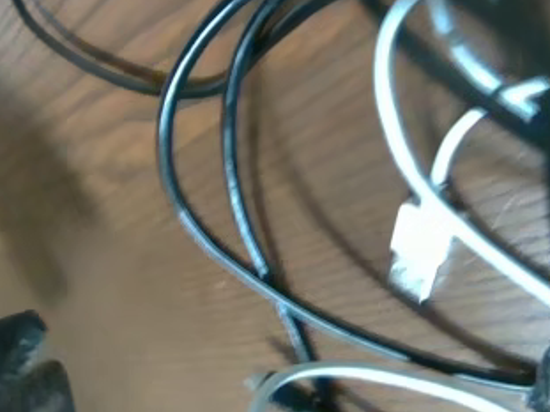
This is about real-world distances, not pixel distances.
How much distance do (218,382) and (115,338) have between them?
0.081m

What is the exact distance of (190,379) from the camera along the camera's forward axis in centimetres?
25.9

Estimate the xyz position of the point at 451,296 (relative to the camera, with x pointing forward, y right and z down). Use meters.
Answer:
(0.148, 0.046, 0.023)

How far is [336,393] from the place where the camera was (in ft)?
0.634

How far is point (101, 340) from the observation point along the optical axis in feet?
1.023

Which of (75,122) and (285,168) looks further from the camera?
(75,122)

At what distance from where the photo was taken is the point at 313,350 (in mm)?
194

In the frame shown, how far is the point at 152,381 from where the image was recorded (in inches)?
11.26

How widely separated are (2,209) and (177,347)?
163 mm

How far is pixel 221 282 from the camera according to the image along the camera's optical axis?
21.7 centimetres

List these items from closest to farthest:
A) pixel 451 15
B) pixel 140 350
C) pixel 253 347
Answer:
pixel 451 15 → pixel 253 347 → pixel 140 350

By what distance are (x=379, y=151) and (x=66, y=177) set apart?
0.591 ft

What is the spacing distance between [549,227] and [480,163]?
0.020 m

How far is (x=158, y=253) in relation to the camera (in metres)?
0.242

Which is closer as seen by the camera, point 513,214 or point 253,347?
point 513,214

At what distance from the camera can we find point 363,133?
15.0cm

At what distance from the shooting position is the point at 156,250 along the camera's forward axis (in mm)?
242

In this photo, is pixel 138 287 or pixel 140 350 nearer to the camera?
pixel 138 287

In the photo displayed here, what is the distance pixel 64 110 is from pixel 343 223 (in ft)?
0.500

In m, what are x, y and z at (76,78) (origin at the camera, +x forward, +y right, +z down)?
(0.239, -0.082, -0.053)

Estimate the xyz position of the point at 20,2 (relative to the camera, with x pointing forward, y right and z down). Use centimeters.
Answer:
(25.0, -11.0, -8.8)

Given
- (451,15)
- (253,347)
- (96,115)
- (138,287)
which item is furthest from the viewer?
(138,287)

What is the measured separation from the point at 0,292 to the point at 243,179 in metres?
0.292
